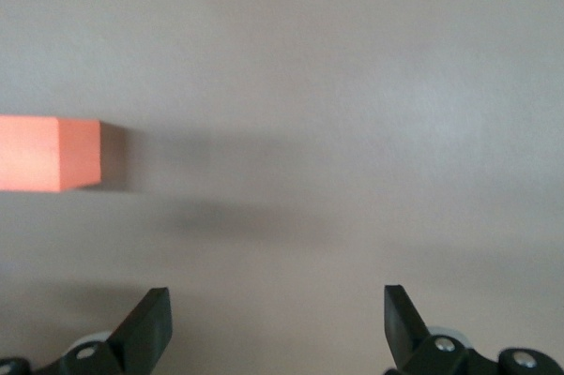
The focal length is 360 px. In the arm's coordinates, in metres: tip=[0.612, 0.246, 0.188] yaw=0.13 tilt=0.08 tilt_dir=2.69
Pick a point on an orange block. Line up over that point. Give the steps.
Orange block: pixel (48, 152)
Spot straight below the gripper: (303, 206)
Error right in the image ~ -0.208 m
Error up in the image ~ 0.058 m
Image right, in the arm's axes = (cos(yaw), sin(yaw)) = (cos(0.13), sin(0.13)) = (0.992, 0.130)
Image up, in the arm's axes = (-sin(yaw), cos(yaw)) = (-0.130, 0.992)
Move = error right * image right + error up * image up = -0.208 * (0.992, 0.130) + 0.058 * (-0.130, 0.992) = (-0.214, 0.030) m
Target = tip + move = (0.612, 0.246) + (-0.214, 0.030) = (0.398, 0.276) m
Length of the move = sqrt((-0.214)**2 + 0.030**2) = 0.216 m
Lined up to begin with (within 0.02 m)? 0.216 >= 0.02, so no
